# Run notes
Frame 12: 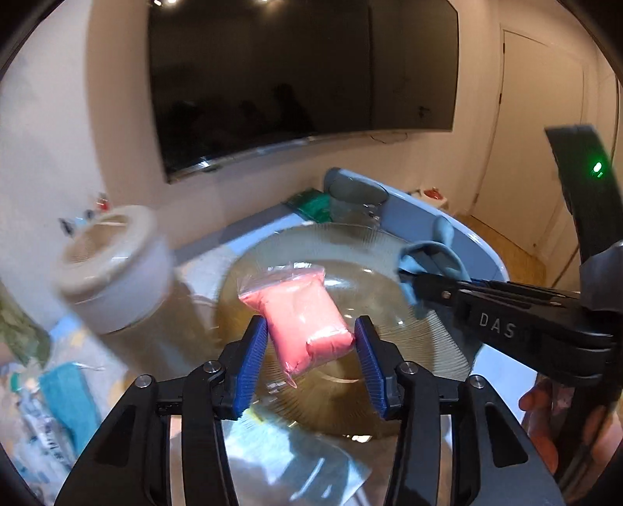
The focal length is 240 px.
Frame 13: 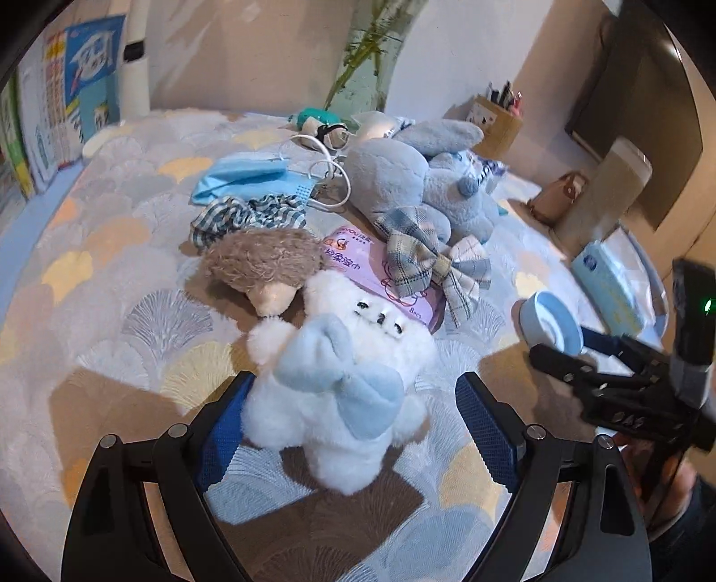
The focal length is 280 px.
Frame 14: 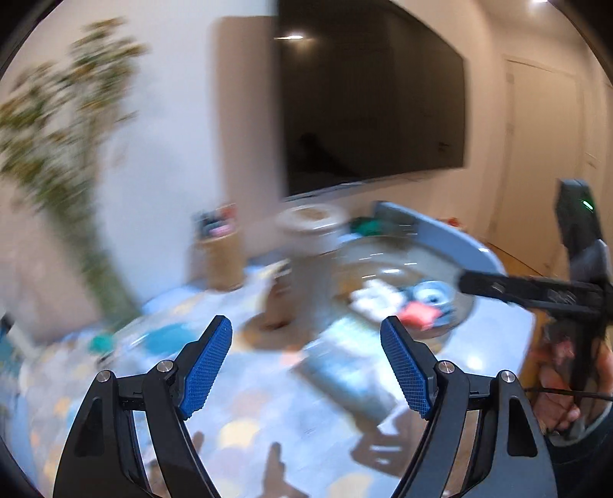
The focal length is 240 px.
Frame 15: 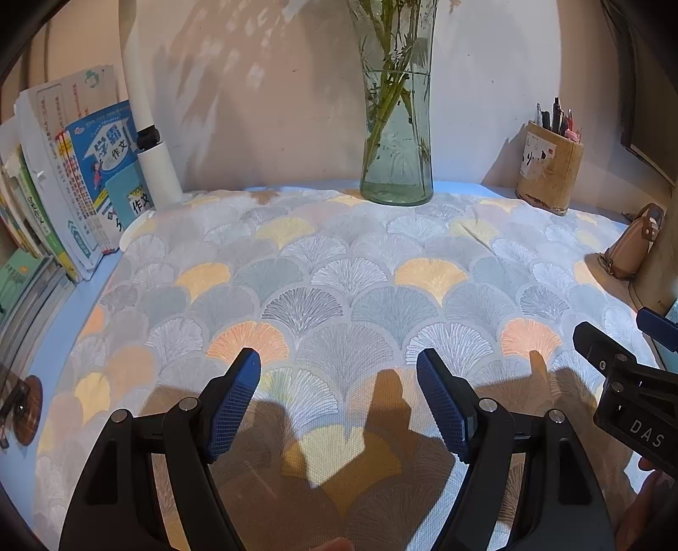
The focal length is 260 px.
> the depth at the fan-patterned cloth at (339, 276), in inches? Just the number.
8
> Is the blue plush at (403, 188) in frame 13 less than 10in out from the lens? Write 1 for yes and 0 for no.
1
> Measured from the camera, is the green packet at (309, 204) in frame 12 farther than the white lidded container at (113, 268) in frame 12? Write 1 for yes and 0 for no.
1
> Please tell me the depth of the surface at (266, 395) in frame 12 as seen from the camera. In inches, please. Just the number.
7
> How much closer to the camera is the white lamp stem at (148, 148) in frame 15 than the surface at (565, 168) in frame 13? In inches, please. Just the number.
10
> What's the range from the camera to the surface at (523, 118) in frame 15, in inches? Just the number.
10
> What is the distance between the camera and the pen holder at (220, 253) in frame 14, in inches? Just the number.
16
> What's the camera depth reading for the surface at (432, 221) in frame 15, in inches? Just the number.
10
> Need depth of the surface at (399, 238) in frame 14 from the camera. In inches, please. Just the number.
19
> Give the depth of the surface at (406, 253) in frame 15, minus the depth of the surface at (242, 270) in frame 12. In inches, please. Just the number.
-2
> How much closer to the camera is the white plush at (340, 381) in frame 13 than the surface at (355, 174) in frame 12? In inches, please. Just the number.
14
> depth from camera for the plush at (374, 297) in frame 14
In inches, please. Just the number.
15
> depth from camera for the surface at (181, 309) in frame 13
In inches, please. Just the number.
5
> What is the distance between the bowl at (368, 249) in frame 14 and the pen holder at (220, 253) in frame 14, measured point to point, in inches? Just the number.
12
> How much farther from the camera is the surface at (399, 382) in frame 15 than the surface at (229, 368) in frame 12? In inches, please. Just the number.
2
